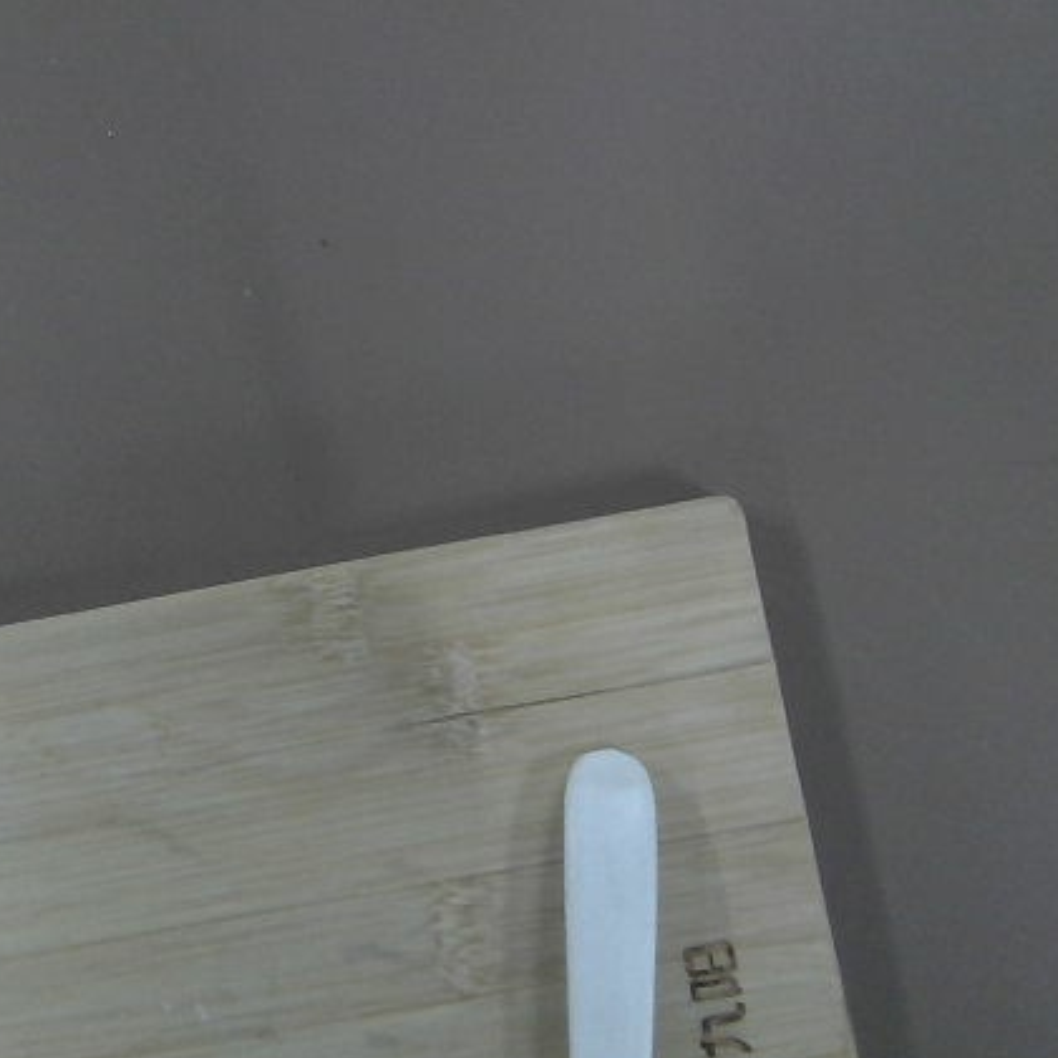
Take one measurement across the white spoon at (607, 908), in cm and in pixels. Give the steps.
Physical span ~ 1.7 cm
Edge pixels: (565, 908), (656, 908)
Span in pixels = 656 - 565 = 91 px
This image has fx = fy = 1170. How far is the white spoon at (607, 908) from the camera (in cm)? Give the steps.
Depth = focal length * physical span / span in pixels = 1170 * 1.7 / 91 = 21.9 cm
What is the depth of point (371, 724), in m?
0.233
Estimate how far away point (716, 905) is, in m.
0.229
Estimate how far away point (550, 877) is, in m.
0.230
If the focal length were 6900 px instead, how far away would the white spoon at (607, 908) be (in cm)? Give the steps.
Depth = focal length * physical span / span in pixels = 6900 * 1.7 / 91 = 128.9 cm
